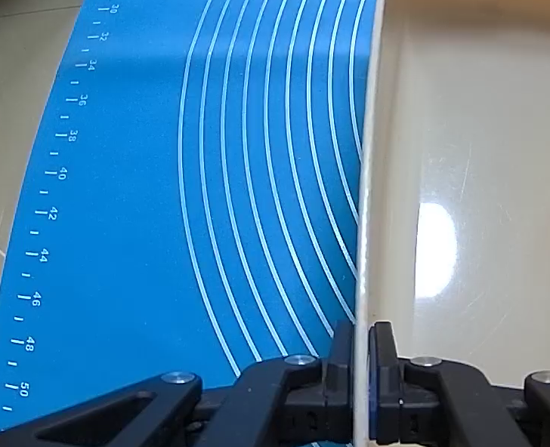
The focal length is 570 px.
From where the camera is, is the point at column 312, row 280 the more distant one compared to the point at column 181, row 109?
A: Yes
B: No
B
If I drew a straight line from the point at column 312, row 280 to the point at column 196, row 100, how long would it be?
A: 102 millimeters
B: 150 millimeters
A
Not the pixel distance, the real one: how far is the point at column 299, row 124 from the point at column 177, row 338?
A: 107 millimeters
B: 156 millimeters
A
Give an estimate of the distance between the point at column 100, row 129 and the point at column 181, row 109.
A: 41 millimeters
B: 21 millimeters
A
